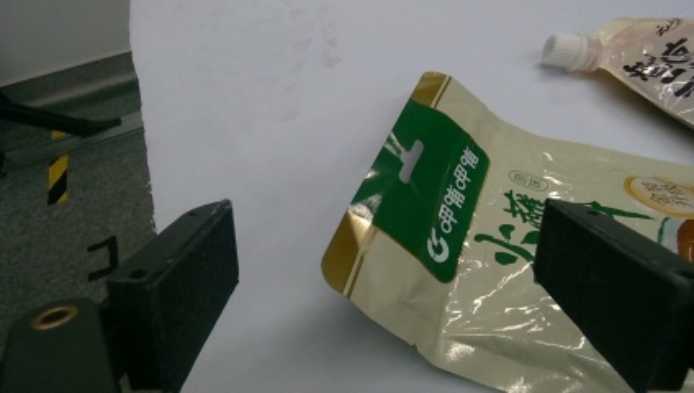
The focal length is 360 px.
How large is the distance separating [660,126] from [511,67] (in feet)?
0.272

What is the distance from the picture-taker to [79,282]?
834mm

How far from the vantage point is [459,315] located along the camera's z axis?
0.135 m

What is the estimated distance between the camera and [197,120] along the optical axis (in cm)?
20.9

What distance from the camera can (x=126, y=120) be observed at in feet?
3.707

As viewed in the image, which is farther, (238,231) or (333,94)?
(333,94)

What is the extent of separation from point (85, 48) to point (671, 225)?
1.521m

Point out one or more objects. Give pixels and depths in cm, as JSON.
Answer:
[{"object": "small spouted pouch", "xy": [647, 58], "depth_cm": 20.0}]

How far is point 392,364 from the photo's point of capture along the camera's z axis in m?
0.127

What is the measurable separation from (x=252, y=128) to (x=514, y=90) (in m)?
0.153

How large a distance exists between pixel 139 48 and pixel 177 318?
0.858ft

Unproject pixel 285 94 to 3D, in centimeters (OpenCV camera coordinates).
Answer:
(-3.8, -6.3, 21.7)

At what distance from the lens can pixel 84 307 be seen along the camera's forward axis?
0.060 m

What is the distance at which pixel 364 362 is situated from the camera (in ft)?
0.421

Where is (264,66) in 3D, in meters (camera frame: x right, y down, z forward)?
(-0.055, -0.086, 0.235)

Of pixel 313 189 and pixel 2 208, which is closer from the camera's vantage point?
pixel 313 189

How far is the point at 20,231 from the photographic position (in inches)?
36.47

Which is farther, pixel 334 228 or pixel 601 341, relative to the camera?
pixel 334 228
